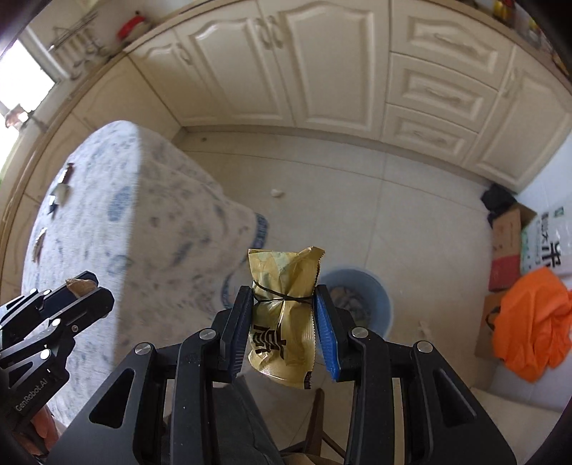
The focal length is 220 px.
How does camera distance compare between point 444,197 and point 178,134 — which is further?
point 178,134

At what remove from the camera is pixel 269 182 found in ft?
3.19

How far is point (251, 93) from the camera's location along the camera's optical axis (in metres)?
0.83

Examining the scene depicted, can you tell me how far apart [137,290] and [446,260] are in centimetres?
93.8

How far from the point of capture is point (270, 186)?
3.165 feet

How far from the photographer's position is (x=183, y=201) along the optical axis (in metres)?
0.22

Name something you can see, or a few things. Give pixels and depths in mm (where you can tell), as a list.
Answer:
- floor (322,200): 885 mm
- blue bin (365,298)
- yellow wrapper (284,315): 100 mm
- bag (533,329)

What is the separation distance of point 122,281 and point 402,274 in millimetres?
821

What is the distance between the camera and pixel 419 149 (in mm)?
761

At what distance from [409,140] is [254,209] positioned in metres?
0.74

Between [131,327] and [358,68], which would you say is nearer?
[131,327]

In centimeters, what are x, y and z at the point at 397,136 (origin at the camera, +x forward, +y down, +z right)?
(76.0, -40.8, 48.6)

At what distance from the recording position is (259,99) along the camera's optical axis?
85.7cm

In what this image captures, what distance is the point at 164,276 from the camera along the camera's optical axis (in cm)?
19.1

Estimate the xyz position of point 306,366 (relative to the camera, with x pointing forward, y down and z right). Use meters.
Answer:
(0.092, 0.063, 0.012)

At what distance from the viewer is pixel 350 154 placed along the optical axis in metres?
0.93

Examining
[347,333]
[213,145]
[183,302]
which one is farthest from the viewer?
[213,145]

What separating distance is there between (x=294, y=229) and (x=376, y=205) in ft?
1.15
